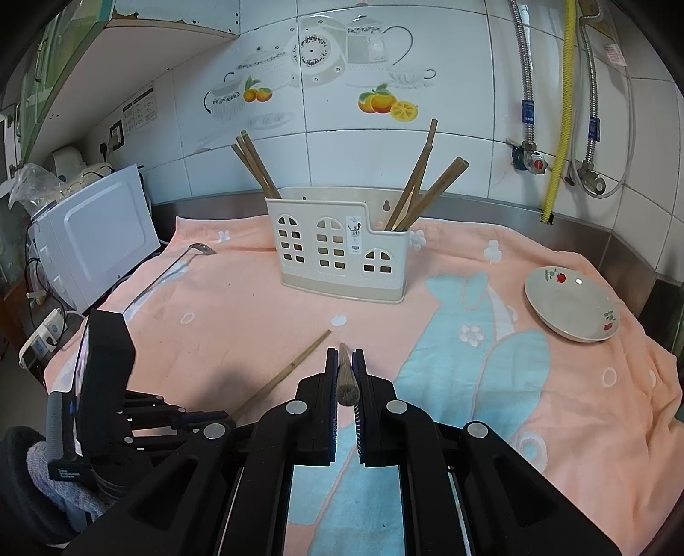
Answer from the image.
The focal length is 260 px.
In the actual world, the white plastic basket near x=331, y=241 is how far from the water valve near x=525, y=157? 33.7 cm.
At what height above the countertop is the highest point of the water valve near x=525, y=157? 22.5 cm.
